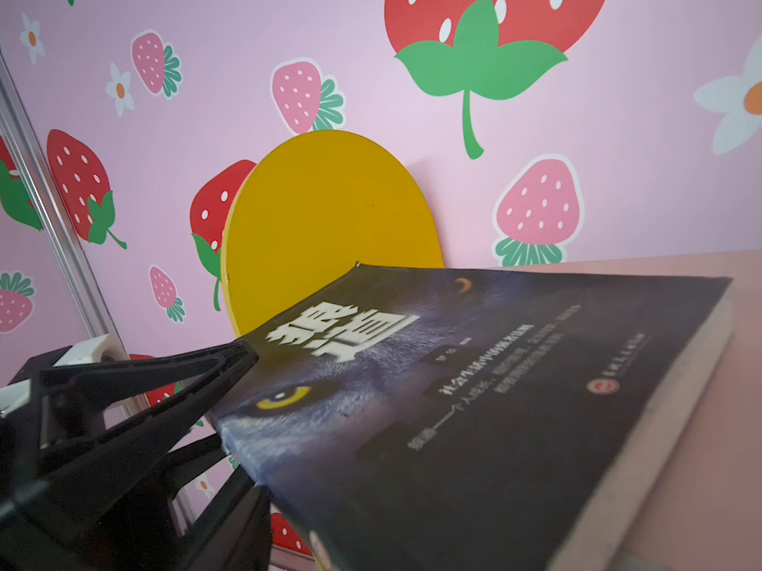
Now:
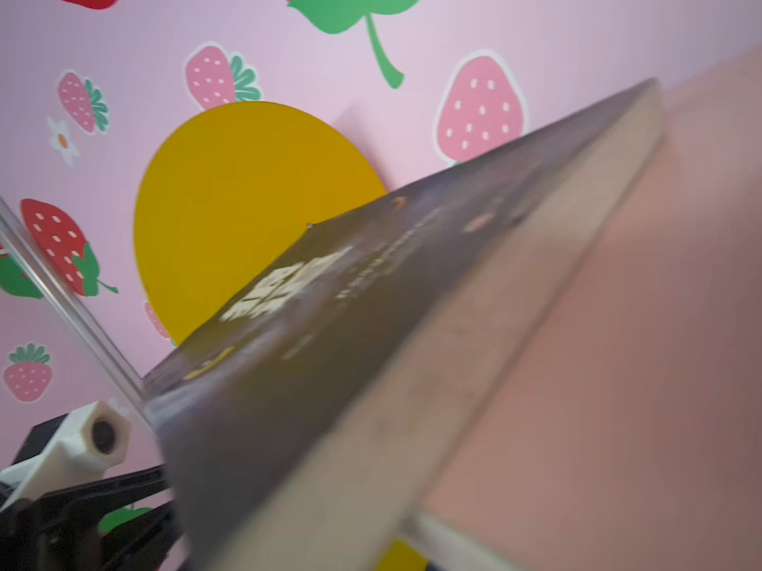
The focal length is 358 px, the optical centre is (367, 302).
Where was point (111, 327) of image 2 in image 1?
[105, 279]
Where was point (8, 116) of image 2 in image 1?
[69, 48]
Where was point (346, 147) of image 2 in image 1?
[417, 195]
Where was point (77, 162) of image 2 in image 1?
[129, 115]
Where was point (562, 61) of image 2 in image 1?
[624, 187]
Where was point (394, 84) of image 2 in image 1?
[472, 155]
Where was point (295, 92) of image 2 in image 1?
[377, 129]
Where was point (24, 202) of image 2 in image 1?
[54, 132]
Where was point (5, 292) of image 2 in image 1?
[6, 214]
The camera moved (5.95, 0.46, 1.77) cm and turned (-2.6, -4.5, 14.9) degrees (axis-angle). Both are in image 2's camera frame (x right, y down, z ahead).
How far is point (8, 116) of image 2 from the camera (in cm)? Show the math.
Same point in image 1: (69, 48)
Lens distortion: small, but non-square pixels can throw off triangulation
Depth ≈ 54.4 cm
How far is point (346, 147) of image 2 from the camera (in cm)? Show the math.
Same point in image 1: (417, 195)
Lens distortion: small, but non-square pixels can throw off triangulation
Depth ≈ 29.4 cm
